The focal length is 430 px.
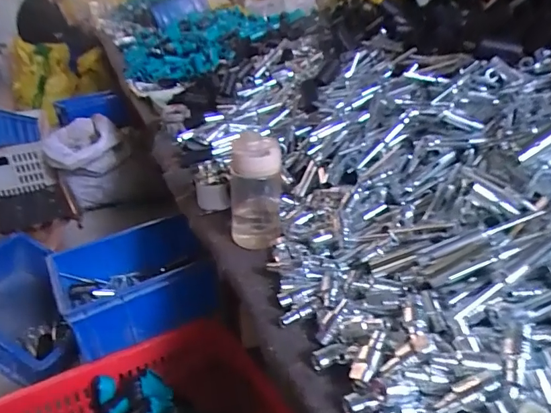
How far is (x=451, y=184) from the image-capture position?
0.539m

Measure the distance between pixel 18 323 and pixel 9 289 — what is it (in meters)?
0.144

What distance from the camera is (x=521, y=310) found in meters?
0.368

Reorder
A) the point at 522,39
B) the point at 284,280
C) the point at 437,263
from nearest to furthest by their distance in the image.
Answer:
the point at 437,263 → the point at 284,280 → the point at 522,39

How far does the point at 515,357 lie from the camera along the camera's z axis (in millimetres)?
335

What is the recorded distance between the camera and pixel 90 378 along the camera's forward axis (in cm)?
82.3

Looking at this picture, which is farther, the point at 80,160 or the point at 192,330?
the point at 80,160

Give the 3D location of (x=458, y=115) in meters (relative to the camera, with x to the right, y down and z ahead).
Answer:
(0.253, -0.126, 0.599)

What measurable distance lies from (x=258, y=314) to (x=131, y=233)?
71.5 cm

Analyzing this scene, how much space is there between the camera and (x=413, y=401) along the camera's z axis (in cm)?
35.7

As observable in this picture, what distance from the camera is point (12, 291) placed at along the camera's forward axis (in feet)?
4.457

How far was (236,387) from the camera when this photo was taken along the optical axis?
40.64 inches

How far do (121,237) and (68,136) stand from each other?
1314 millimetres

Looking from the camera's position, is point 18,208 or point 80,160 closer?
point 18,208

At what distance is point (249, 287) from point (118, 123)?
1.881 meters

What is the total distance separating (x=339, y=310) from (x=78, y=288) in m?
0.806

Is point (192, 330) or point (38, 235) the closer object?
point (192, 330)

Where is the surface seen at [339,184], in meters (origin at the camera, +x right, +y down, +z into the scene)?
(0.094, -0.032, 0.637)

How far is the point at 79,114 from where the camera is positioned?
7.486ft

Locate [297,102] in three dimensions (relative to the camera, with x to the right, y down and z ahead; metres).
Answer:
(0.046, -0.215, 0.892)

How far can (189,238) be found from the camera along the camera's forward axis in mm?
1134

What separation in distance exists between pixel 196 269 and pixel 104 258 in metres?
0.346

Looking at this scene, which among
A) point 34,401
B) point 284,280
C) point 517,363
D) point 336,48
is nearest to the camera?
point 517,363
